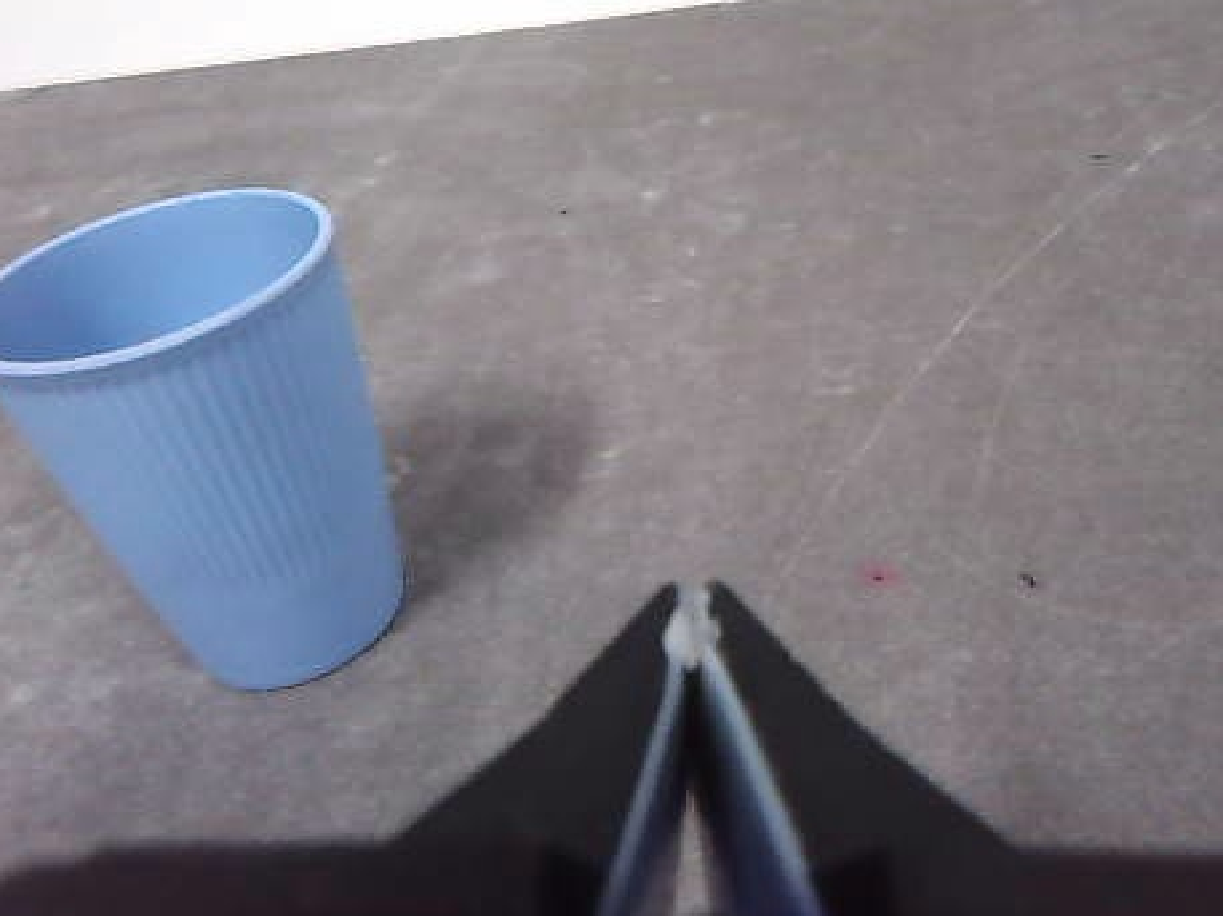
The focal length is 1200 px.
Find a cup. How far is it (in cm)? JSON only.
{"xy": [166, 351], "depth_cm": 24.1}
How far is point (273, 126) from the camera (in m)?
0.67
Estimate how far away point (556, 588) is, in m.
0.32
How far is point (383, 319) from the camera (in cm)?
45.8
